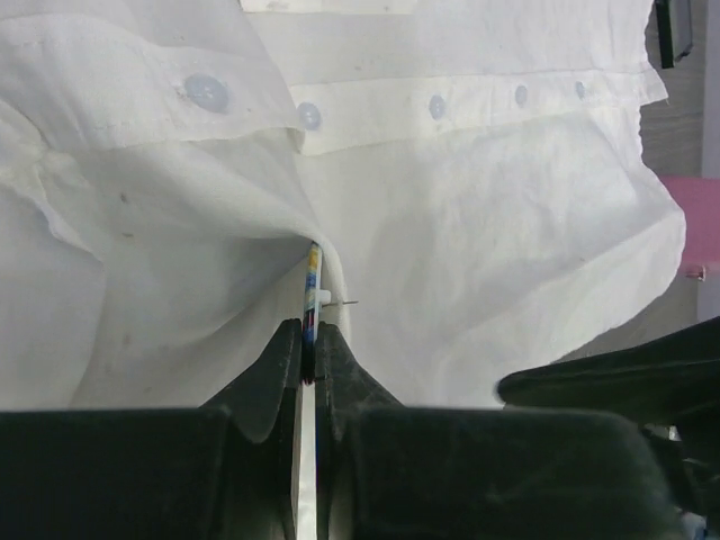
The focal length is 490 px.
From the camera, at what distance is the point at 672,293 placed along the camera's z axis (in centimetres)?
61.2

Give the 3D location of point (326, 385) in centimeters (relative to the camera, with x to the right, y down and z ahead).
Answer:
(-0.7, 2.2, 9.4)

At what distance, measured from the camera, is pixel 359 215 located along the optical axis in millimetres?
227

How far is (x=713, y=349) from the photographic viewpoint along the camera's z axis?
0.147 metres

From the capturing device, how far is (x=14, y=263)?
0.127m

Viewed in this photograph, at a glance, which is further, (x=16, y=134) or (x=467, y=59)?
(x=467, y=59)

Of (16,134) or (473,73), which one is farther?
(473,73)

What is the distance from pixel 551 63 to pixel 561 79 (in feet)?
0.053

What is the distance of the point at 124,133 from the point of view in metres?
0.124

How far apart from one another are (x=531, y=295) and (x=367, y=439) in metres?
0.303

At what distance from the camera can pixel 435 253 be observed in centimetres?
26.9

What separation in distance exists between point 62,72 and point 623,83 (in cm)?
43.2

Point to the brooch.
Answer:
(313,281)

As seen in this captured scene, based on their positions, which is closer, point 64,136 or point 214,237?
point 64,136

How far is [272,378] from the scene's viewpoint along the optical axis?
9.5cm

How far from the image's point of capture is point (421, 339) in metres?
0.265

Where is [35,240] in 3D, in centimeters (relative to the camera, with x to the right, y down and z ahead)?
(-9.2, -0.8, 12.9)

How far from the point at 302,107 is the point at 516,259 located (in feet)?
0.594
